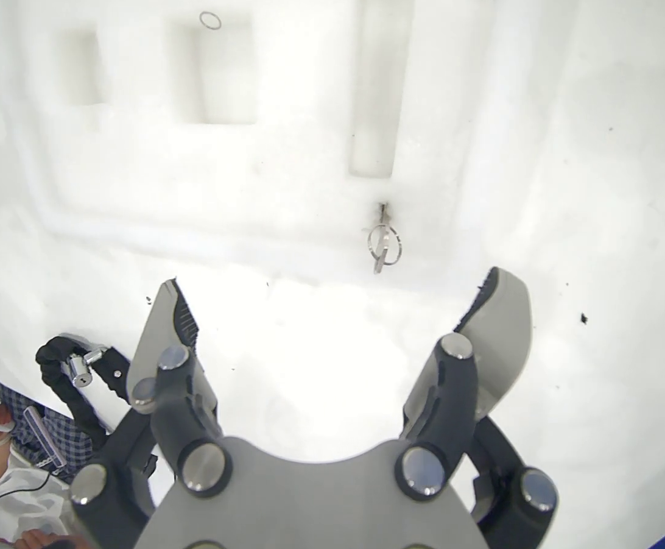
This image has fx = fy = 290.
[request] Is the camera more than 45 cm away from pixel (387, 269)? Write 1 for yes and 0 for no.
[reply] 0
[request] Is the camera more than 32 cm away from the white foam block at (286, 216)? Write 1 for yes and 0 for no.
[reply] 0
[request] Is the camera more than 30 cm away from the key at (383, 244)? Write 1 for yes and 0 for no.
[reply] 0
